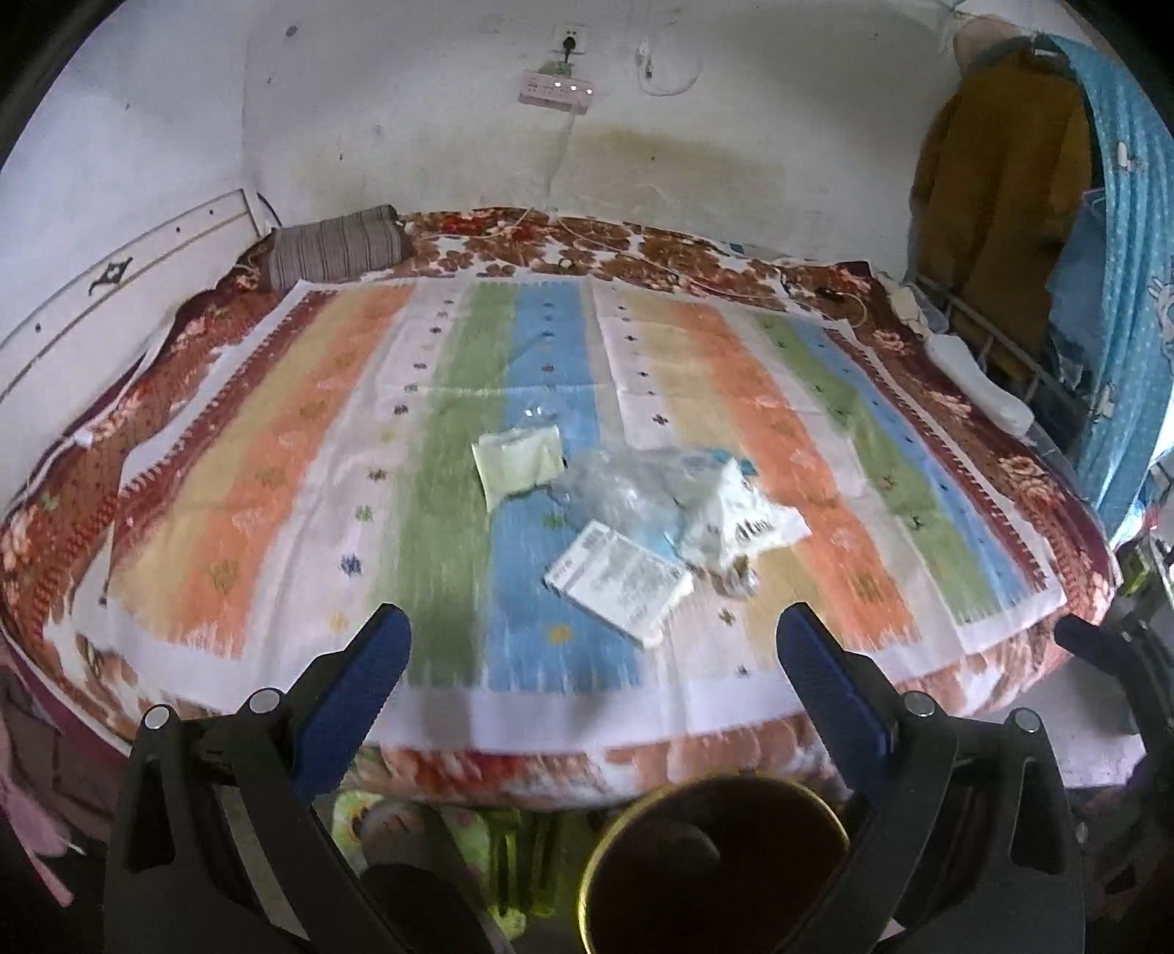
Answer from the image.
Input: Which side edge, right or left, would the striped pillow @ 334,246 leave the frame through if it took the shortest horizontal path out?
Output: Left
Input: To slide the striped pillow @ 334,246 away from the centre of the photo, which side of it should you push on, right or left?
Output: Right
